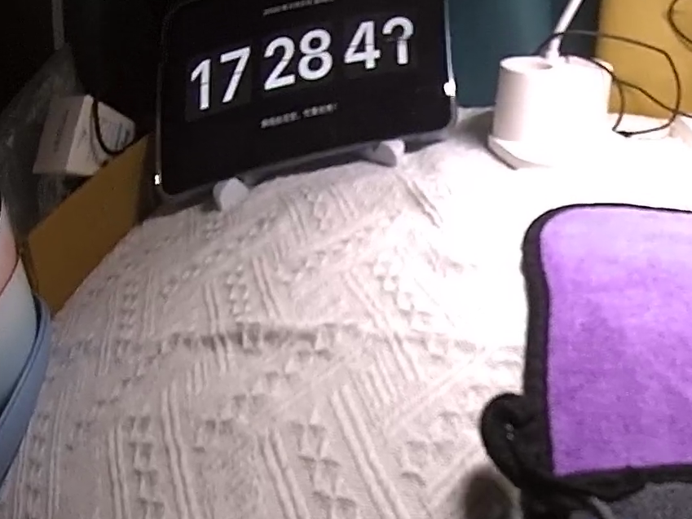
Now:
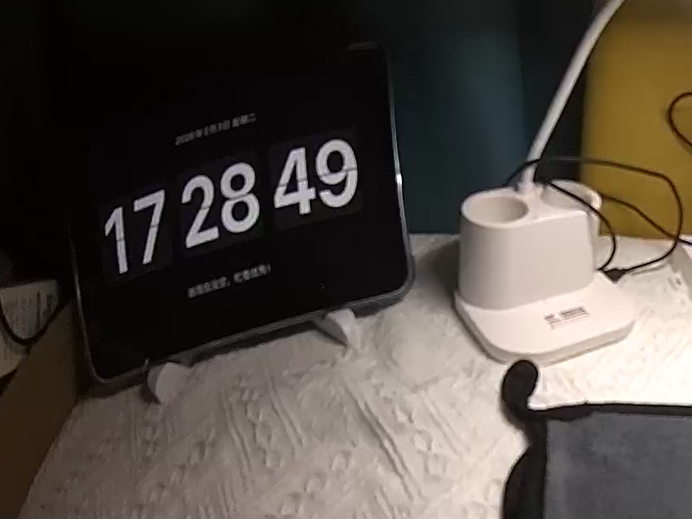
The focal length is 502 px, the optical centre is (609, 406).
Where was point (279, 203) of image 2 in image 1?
[348, 59]
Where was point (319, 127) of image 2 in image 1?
[386, 7]
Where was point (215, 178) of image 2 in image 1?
[296, 40]
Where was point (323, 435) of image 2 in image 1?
[373, 208]
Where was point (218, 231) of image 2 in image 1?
[294, 78]
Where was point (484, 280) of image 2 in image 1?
[515, 118]
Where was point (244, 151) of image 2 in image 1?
[322, 21]
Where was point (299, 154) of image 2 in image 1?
[368, 25]
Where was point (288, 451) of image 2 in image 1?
[341, 219]
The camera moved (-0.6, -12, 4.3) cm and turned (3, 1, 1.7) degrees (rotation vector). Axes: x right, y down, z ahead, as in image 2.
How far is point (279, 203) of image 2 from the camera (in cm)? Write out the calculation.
Same point in image 1: (348, 59)
Lens distortion: too large to triangulate
Depth by eye ≈ 24.6 cm
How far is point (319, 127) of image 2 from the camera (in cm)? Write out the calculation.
Same point in image 1: (386, 7)
Lens distortion: too large to triangulate
Depth by eye ≈ 24.4 cm
